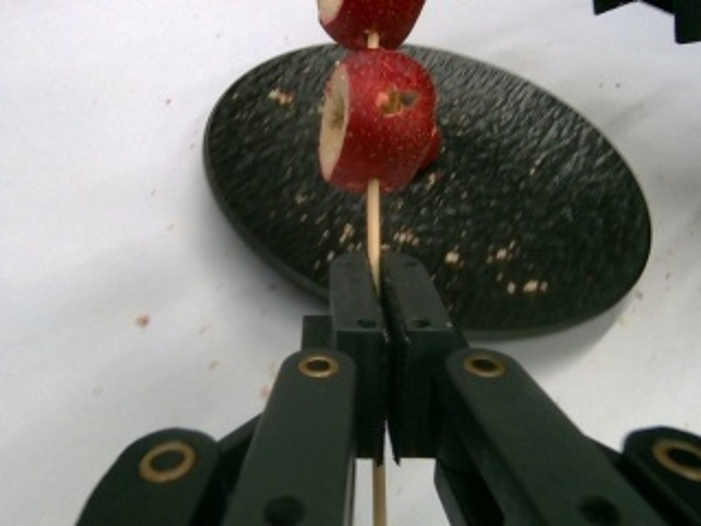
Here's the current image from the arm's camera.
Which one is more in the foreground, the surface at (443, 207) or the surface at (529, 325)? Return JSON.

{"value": "surface at (529, 325)"}

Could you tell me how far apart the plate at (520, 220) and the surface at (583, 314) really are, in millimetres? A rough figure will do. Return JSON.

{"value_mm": 62}

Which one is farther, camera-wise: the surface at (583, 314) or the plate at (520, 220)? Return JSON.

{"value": "plate at (520, 220)"}

